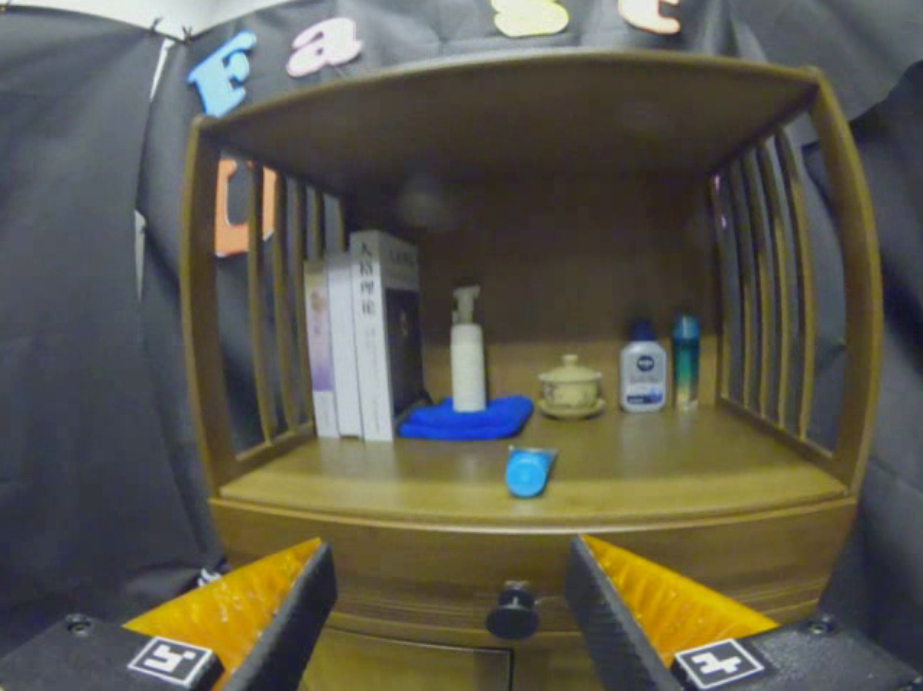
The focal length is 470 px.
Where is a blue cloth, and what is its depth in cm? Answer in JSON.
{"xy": [433, 424], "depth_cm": 52.5}
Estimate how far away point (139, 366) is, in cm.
98.9
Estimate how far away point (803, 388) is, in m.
0.335
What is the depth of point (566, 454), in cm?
43.7
